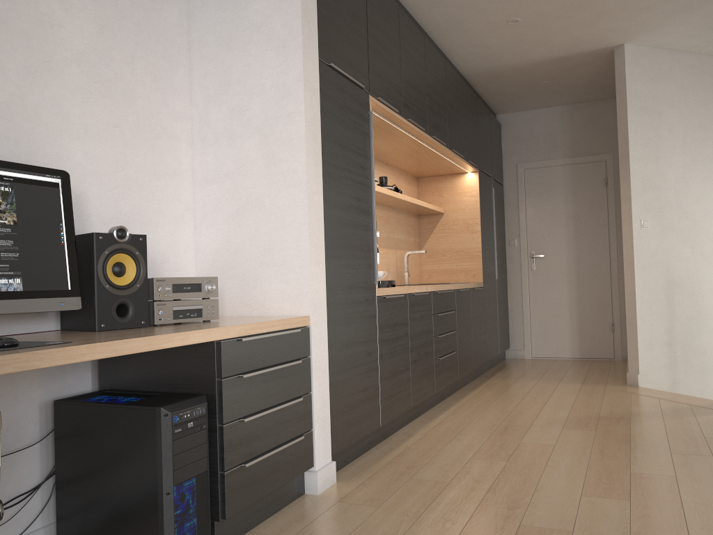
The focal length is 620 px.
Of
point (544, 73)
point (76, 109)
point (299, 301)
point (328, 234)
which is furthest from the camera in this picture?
point (544, 73)

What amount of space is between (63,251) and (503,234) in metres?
5.34

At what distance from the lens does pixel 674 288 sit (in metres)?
4.97

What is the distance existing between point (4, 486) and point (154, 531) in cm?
53

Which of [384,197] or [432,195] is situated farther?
[432,195]

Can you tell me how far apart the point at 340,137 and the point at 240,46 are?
61cm

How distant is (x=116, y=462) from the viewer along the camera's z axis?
192 cm

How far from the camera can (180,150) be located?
2.81 meters

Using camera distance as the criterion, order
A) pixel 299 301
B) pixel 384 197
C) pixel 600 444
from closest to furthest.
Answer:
pixel 299 301 → pixel 600 444 → pixel 384 197

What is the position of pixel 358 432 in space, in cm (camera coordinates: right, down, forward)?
(1, 81, 302)

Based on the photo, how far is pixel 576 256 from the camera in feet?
21.4

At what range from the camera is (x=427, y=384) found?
404 cm

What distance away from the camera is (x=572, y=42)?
15.8 ft

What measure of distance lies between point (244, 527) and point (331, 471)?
0.58m

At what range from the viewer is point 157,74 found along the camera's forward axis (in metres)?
2.68

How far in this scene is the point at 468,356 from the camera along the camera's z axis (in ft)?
16.7

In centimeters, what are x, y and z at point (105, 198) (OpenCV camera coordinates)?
(-97, -27, 239)

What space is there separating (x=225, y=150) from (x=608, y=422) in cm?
270

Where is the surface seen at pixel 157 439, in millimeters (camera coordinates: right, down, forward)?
(-598, 519, 1858)

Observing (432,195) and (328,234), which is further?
(432,195)

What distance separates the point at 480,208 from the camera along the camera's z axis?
5.71 m

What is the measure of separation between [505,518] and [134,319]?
151cm

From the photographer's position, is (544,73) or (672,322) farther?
(544,73)
